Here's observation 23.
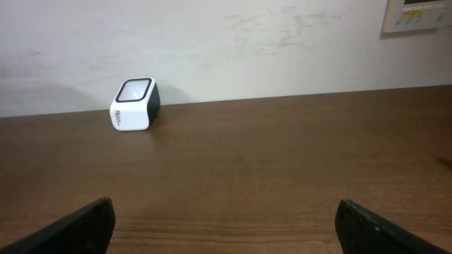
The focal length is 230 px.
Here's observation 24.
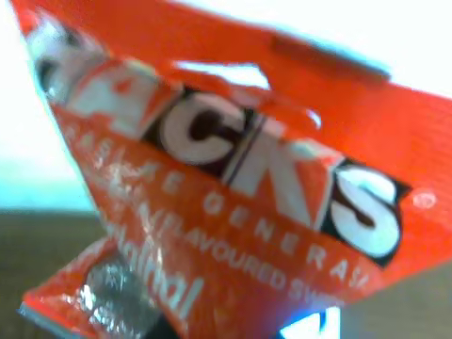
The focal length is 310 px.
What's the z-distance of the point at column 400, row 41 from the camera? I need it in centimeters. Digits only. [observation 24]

15.5

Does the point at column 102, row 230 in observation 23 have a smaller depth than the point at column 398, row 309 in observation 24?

Yes.

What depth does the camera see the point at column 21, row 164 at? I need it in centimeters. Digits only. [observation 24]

36.9

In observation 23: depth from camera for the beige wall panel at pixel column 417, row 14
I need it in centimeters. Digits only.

50.5

